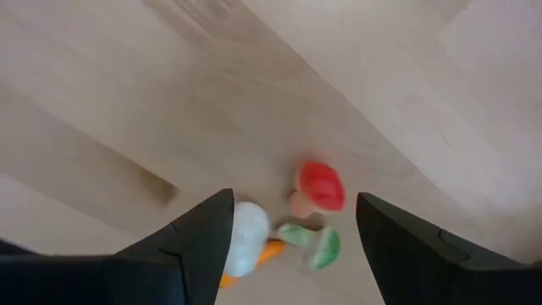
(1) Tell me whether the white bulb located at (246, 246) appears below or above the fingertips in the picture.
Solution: below
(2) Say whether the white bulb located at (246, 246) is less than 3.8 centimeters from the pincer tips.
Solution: no
